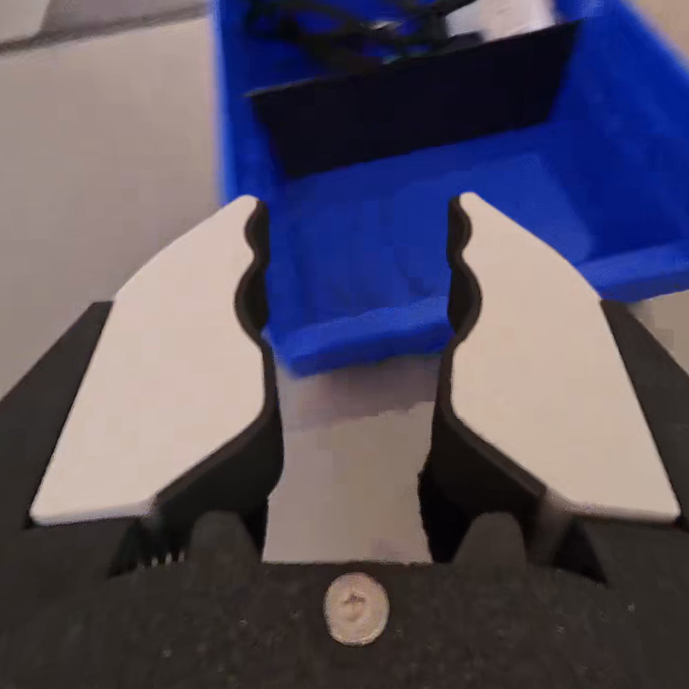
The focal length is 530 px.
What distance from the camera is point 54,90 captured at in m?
0.42

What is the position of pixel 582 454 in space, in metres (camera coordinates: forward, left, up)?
(0.070, -0.030, -0.013)

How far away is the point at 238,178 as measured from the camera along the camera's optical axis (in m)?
0.24

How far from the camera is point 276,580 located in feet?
0.19

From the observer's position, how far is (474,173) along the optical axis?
0.32 metres

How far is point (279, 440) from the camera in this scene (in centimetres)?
8.0

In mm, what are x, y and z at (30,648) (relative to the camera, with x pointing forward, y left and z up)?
(54, 27, -25)

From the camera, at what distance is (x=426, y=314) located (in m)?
0.23

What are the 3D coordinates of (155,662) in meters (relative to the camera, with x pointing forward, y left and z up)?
(0.053, 0.016, -0.026)

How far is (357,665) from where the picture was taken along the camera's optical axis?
0.05 m

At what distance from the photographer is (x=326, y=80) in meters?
0.27

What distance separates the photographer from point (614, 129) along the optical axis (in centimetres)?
26.8
